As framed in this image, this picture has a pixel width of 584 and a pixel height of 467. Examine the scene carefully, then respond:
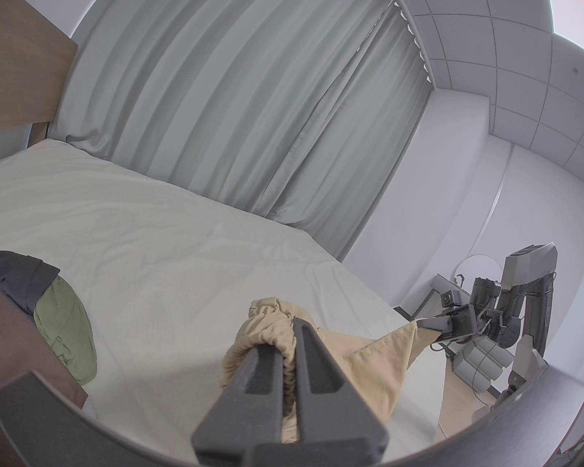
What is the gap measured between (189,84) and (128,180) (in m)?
0.57

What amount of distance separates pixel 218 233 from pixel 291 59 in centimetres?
113.9

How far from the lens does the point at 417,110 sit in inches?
69.84

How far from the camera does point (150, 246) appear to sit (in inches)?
16.71

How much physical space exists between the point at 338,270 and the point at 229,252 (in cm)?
80.3

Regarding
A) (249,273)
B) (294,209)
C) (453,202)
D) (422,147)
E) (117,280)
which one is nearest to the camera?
(117,280)

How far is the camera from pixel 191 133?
88.9cm

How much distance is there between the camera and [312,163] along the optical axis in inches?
55.33

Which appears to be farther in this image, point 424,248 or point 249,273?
point 424,248

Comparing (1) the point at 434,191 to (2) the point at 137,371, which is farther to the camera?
(1) the point at 434,191

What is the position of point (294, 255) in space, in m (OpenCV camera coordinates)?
(0.015, 0.119, 1.014)

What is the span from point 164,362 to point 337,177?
166.2 centimetres

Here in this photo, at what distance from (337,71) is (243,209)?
50.32 inches

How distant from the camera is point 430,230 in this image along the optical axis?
1832mm

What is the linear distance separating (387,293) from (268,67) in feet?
7.84

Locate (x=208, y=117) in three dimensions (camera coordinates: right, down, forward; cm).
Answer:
(-46.7, -65.1, 88.9)

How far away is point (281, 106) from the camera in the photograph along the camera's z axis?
1.07m

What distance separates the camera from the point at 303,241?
4.597 feet

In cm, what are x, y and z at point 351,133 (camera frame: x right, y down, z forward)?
(52.3, -85.5, 145.1)

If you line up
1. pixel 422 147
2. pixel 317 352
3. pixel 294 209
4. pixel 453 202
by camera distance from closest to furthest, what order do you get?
1. pixel 317 352
2. pixel 294 209
3. pixel 453 202
4. pixel 422 147

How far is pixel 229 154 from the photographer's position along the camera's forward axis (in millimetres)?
1067

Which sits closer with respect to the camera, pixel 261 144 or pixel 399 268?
pixel 261 144

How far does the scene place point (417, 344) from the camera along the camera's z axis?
0.26 meters
